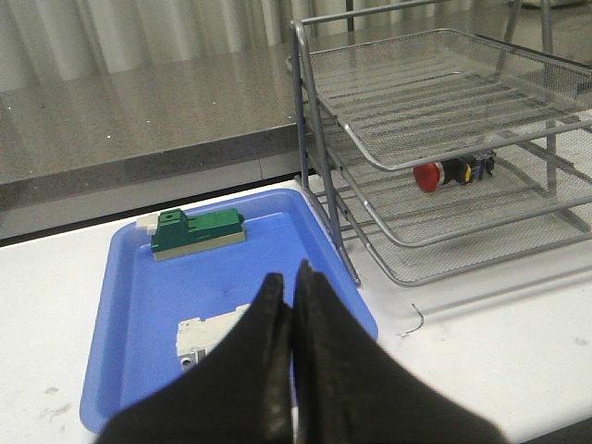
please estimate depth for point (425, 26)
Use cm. 123.4 centimetres
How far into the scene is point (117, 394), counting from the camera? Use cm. 40.7 centimetres
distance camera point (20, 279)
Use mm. 593 millimetres
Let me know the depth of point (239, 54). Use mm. 1195 millimetres
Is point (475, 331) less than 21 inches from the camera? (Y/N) Y
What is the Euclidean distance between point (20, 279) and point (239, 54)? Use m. 0.803 metres
